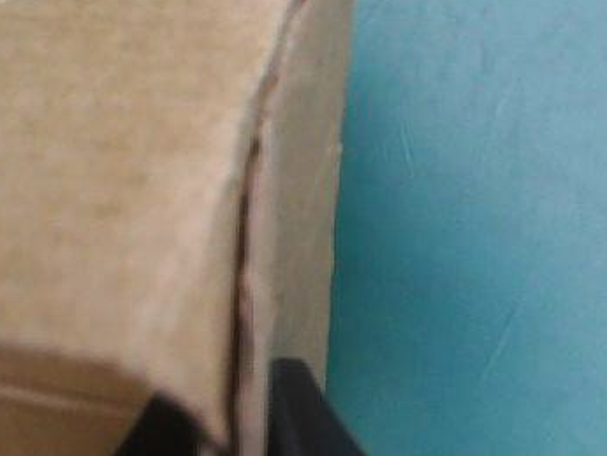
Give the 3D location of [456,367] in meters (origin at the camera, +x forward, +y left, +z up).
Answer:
(0.251, -0.043, -0.039)

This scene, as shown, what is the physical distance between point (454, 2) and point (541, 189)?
2.26 inches

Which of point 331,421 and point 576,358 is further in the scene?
point 576,358

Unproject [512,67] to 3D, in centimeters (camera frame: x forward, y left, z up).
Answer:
(24.7, -5.8, 4.5)

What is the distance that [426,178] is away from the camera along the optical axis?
0.821ft

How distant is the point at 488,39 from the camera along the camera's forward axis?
9.73 inches

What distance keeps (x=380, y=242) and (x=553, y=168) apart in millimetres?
51

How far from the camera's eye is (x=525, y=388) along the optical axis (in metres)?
0.249

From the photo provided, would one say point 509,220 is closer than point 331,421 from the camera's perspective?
No

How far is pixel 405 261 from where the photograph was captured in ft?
0.827

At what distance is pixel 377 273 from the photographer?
9.95 inches

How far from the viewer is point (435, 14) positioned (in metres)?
0.248

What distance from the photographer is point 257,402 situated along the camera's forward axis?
4.00 inches

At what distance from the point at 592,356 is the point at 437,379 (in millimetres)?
42

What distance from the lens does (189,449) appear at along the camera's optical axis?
0.093 meters

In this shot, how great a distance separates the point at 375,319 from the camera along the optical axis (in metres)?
0.253

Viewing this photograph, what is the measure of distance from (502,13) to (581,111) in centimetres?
3.5

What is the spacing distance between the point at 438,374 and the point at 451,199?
0.162 ft

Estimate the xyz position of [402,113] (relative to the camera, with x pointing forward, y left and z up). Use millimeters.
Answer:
(250, -28, 33)

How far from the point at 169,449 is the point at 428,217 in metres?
0.168
